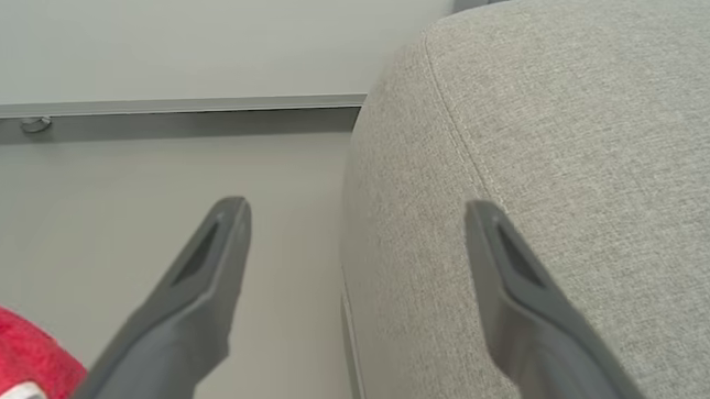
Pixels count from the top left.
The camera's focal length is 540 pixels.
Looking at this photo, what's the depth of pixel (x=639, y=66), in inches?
Roughly 11.0 in
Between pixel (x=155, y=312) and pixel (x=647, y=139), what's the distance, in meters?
Roughly 0.232 m
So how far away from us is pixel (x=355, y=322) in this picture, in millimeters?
Roughly 395 mm
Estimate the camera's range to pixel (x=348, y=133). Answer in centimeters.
Roughly 76.7 cm
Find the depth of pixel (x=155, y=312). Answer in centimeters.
Roughly 8.1 cm
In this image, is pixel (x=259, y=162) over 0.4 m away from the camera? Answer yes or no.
Yes
